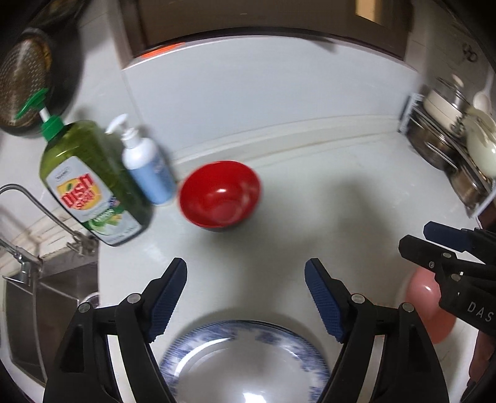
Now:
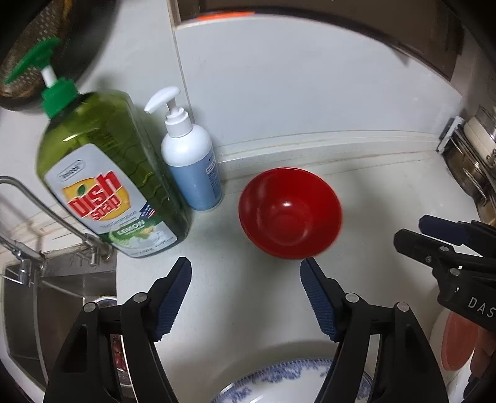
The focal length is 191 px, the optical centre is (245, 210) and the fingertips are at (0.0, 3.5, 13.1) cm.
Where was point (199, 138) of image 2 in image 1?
[147, 147]
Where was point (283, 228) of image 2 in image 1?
[221, 210]
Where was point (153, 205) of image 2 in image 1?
[119, 198]
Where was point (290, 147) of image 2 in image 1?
[230, 145]
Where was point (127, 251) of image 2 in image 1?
[104, 238]
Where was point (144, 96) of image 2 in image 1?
[109, 120]
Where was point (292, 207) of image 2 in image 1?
[226, 192]
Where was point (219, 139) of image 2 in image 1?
[167, 147]
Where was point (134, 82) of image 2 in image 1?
[100, 111]
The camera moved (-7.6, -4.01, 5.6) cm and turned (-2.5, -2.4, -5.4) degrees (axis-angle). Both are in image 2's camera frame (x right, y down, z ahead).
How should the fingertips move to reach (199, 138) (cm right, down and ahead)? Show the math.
Match in image 1: (147, 147)
Lens distortion: too large to triangulate
Estimated depth ~ 18.8 cm
Right of the camera ~ -4.9 cm
Down from the camera ~ -7.6 cm
From the fingertips = (right, down, depth) - fingertips = (-4.9, -7.6, 18.8) - (0.0, 3.5, 13.1) = (-4.9, -11.1, 5.7) cm
Between the fingers? no
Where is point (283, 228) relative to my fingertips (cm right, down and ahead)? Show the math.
Match in image 1: (221, 210)
Lens distortion: small
Corrected for the turn = (221, 210) rotated by (2.5, 2.4, 5.4) degrees = (230, 200)
Shift in x = 230 - 283 = -53 px
Pixels from centre = 230 - 245 = -15 px
Depth = (focal length * move right - pixels from centre * move ahead) / shift = (191 * (-7.6) - (-15) * 5.6) / (-53) = (-1451.6 - (-84)) / (-53) = -1367.6 / (-53) = 25.8 cm
Right of the camera = (x - centre x) * depth / focal length = (283 - 245) * 25.8 / 191 = 5.1 cm
Down from the camera = (y - centre y) * depth / focal length = (228 - 210) * 25.8 / 191 = 2.4 cm
From the fingertips = (right, down, depth) - fingertips = (5.1, 2.4, 25.8) - (0.0, 3.5, 13.1) = (5.1, -1.1, 12.7) cm
Between the fingers? no
